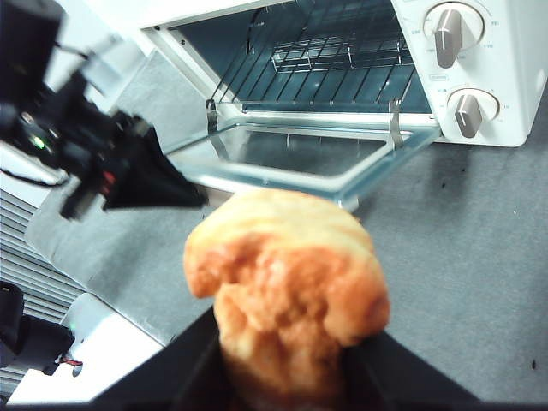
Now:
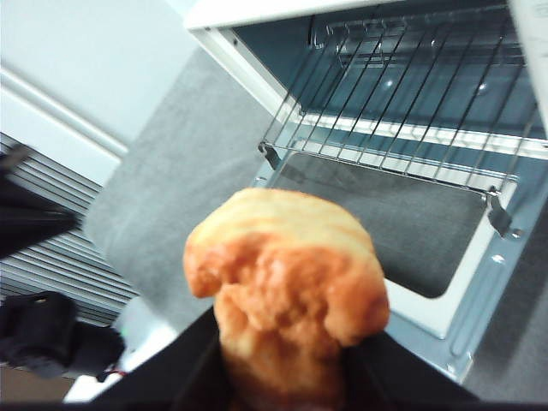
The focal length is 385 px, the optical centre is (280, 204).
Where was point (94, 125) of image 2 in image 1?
hidden
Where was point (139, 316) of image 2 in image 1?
[88, 309]
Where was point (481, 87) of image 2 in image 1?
[387, 83]
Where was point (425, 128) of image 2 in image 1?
[343, 111]
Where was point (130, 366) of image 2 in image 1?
[79, 356]
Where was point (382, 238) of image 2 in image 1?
hidden
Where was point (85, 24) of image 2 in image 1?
hidden
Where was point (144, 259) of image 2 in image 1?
[92, 256]
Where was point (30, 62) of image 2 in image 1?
out of view
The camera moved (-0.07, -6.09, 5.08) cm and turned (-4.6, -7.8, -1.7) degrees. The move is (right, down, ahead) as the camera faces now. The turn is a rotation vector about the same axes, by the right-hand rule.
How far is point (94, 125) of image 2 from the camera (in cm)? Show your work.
Match in image 1: hidden, so can't triangulate
Depth: about 136.4 cm
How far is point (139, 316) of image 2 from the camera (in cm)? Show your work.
Match in image 1: (88, 309)
Lens distortion: small
With the camera's turn undone = (88, 309) rotated by (4.6, 7.8, 1.7) degrees = (150, 267)
Disparity in y = 267 - 316 = -49 px
Pixels from centre = 267 - 204 = 63 px
Depth = (focal length * move down - pixels from centre * move ahead) / disparity = (385 * (-6.09) - 63 * 5.08) / (-49) = (-2344.65 - 320.04) / (-49) = -2664.69 / (-49) = 54.4 cm
